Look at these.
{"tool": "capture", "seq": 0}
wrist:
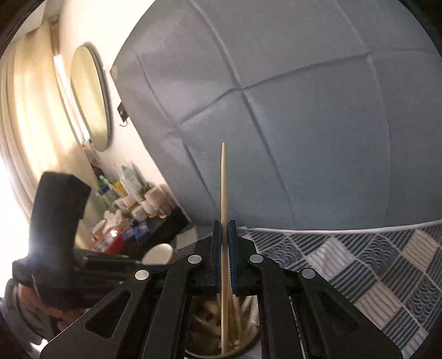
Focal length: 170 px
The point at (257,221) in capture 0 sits 40 cm from the camera.
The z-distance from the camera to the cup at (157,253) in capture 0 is 41 cm.
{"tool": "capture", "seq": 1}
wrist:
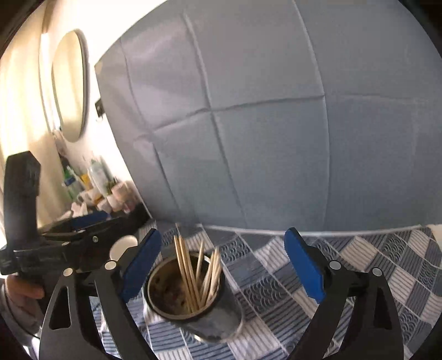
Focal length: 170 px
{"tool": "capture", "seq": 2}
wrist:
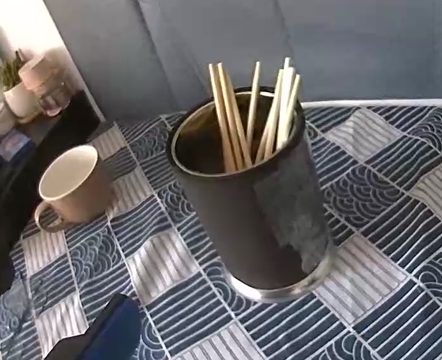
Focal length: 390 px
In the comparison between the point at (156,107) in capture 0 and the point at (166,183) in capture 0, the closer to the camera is the point at (156,107) in capture 0.
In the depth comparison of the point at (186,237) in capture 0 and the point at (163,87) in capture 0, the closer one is the point at (163,87) in capture 0.
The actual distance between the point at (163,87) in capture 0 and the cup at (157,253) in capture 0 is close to 41 cm.
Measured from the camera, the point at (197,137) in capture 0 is 35 cm away.
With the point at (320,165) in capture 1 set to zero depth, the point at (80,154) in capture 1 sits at 38 cm.
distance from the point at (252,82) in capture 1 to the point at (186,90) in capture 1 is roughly 13 cm
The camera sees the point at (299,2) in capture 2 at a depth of 44 cm.
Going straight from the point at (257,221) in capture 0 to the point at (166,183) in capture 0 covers 33 cm.
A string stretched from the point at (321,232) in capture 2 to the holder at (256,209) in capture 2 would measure 9 cm.
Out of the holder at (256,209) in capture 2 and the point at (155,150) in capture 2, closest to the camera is the holder at (256,209) in capture 2.
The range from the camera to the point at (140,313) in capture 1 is 27 cm.
